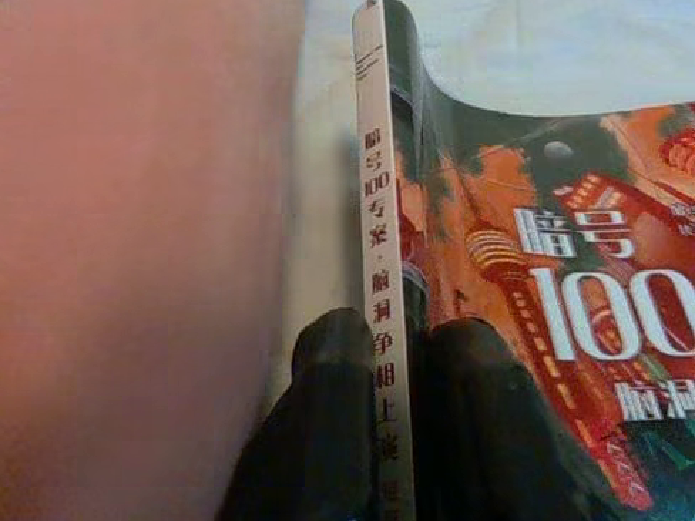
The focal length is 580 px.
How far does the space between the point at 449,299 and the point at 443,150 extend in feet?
0.164

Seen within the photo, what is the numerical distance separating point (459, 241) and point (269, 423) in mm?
88

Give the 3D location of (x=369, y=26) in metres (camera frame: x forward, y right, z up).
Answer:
(0.134, 0.005, 0.053)

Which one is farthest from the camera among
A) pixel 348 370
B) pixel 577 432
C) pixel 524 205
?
pixel 524 205

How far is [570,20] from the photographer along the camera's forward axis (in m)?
0.205

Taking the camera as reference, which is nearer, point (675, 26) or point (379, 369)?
point (379, 369)

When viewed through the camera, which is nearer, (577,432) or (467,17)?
(577,432)

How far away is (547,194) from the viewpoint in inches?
6.06

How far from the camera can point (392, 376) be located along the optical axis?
0.088 m

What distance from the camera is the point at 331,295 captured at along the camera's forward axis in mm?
131

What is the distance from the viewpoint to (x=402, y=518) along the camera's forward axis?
7.8 cm

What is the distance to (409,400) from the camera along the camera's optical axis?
84 millimetres

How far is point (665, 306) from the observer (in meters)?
0.135

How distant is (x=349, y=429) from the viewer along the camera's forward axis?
0.065 meters

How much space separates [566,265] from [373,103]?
0.200 ft

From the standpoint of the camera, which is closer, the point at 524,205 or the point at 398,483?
the point at 398,483

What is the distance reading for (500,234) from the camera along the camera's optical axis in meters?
0.147

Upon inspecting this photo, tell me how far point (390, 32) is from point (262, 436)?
0.097m

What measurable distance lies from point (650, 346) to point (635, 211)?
3.9 centimetres

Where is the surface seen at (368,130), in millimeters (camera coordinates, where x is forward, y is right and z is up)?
(123, 4, 27)

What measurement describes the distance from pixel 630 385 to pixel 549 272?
0.031 m

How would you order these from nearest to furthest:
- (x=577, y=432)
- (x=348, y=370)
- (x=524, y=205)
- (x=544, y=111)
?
(x=348, y=370), (x=577, y=432), (x=524, y=205), (x=544, y=111)

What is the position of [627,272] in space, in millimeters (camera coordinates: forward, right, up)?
(141, 68, -3)
